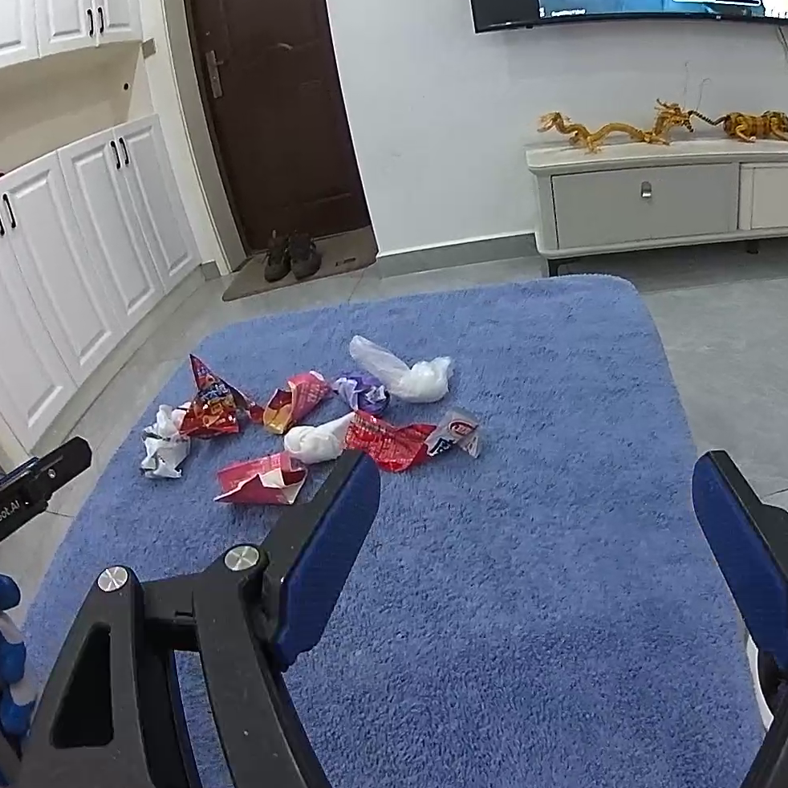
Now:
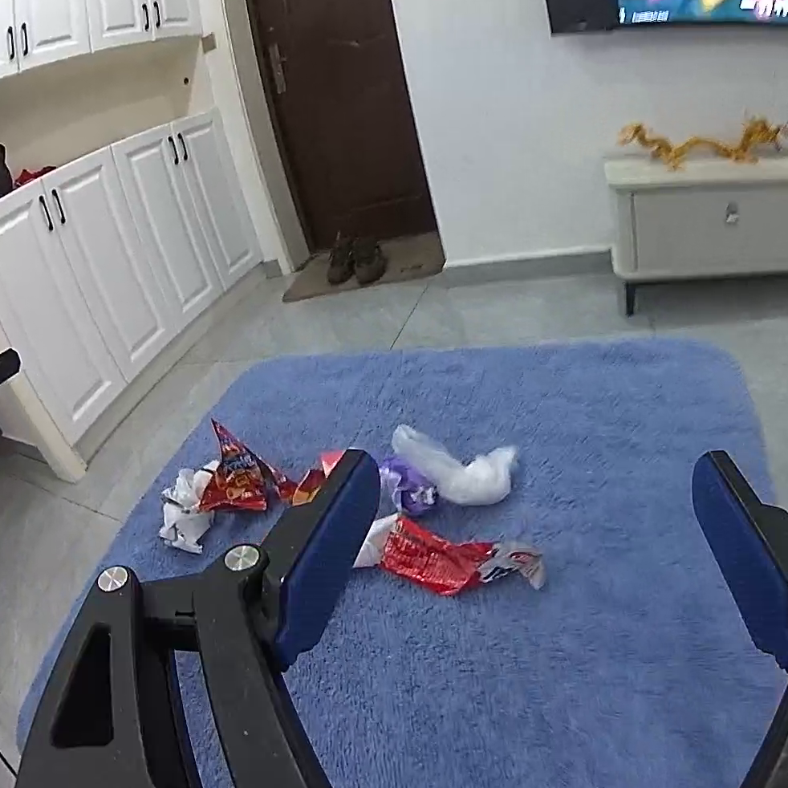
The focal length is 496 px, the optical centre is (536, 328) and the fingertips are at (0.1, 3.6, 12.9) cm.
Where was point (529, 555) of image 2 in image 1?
[467, 426]
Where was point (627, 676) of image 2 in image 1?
[557, 517]
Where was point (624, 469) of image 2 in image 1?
[542, 369]
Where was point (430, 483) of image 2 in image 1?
[381, 382]
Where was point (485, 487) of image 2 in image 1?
[428, 384]
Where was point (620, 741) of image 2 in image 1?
[556, 569]
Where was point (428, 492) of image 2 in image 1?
[380, 390]
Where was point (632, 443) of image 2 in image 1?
[548, 350]
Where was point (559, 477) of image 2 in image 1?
[488, 379]
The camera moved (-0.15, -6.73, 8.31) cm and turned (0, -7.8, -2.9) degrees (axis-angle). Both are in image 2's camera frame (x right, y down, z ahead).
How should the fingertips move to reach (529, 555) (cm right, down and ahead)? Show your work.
In image 1: (467, 426)
Lens distortion: too large to triangulate
Depth by eye ~ 28.3 cm
Right of the camera ~ -0.4 cm
Down from the camera ~ 14.0 cm
From the fingertips = (right, down, depth) - fingertips = (-0.4, 14.0, 28.3) - (0.1, 3.6, 12.9) = (-0.5, 10.4, 15.4) cm
Between the fingers? no
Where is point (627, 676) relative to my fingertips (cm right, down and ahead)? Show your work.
In image 1: (557, 517)
Lens distortion: too large to triangulate
Depth by eye ~ 22.0 cm
Right of the camera ~ 5.0 cm
Down from the camera ~ 19.2 cm
From the fingertips = (right, down, depth) - fingertips = (5.0, 19.2, 22.0) - (0.1, 3.6, 12.9) = (4.9, 15.6, 9.1) cm
Between the fingers? no
